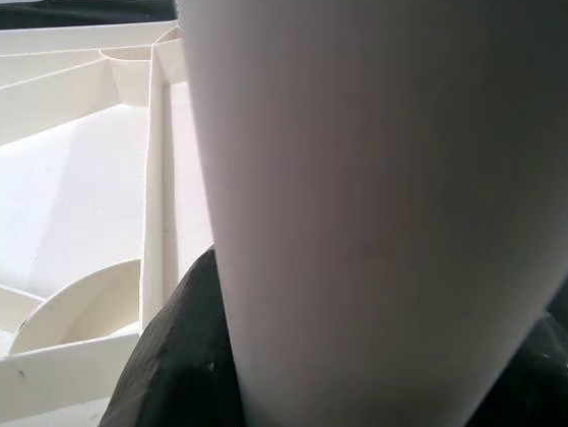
Could you tell me how far apart the surface at (x=469, y=246) and the surface at (x=438, y=83) really are? Give it in millimetres. No need to be exact.
Answer:
21 mm.
Could you tell me how far apart the surface at (x=61, y=12) and the surface at (x=500, y=59) really are? Give it in millimetres. No need to be exact.
Answer:
440 mm.
Could you tell me how far apart the surface at (x=519, y=142) and the surface at (x=215, y=78) really are? Give it in millimetres. No need to be exact.
Answer:
35 mm.
